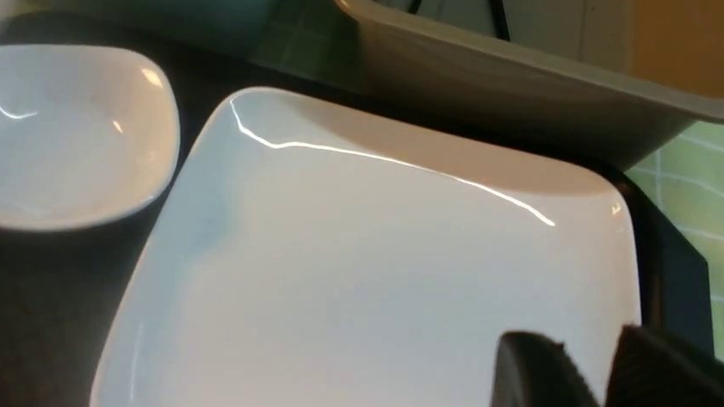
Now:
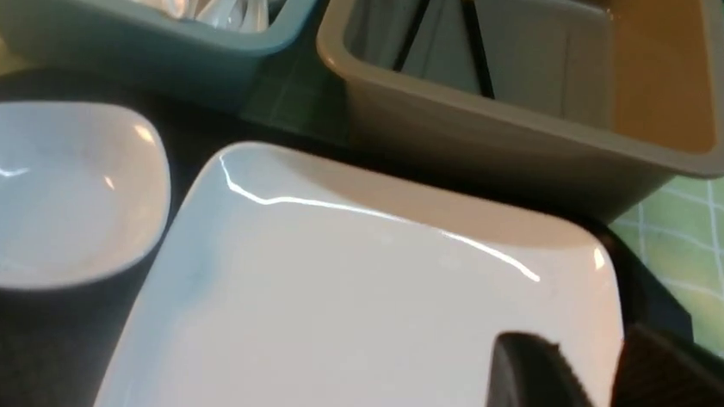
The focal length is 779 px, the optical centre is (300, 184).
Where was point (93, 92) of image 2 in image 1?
[101, 35]
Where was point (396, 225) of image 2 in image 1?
[408, 172]
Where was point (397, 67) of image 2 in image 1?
[412, 10]
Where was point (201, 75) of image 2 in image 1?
[210, 17]
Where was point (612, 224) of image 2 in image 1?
[629, 171]
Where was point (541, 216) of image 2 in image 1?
[556, 162]
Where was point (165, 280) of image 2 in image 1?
[175, 223]
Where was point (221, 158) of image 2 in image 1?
[231, 103]
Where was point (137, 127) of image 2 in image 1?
[145, 71]
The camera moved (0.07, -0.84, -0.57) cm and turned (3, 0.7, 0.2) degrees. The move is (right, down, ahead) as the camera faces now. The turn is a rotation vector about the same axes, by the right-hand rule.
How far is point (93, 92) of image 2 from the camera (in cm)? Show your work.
Same point in image 1: (101, 35)
Lens distortion: small
With the camera's turn undone = (101, 35) rotated by (-3, -0.7, -0.2) degrees = (92, 77)
Parallax in y = 77 - 92 = -15 px
Pixels from centre = 77 - 184 = -107 px
Depth = (focal length * move down - pixels from centre * move ahead) / parallax = (779 * (-0.84) - (-107) * (-0.57)) / (-15) = (-654.36 - 60.99) / (-15) = -715.35 / (-15) = 47.7 cm
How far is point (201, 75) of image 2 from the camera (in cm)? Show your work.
Same point in image 1: (210, 17)
Lens distortion: small
With the camera's turn undone = (210, 17) rotated by (-3, -0.7, -0.2) degrees = (201, 59)
Parallax in y = 59 - 75 = -16 px
Pixels from centre = 59 - 184 = -125 px
Depth = (focal length * move down - pixels from centre * move ahead) / parallax = (779 * (-0.84) - (-125) * (-0.57)) / (-16) = (-654.36 - 71.25) / (-16) = -725.61 / (-16) = 45.4 cm
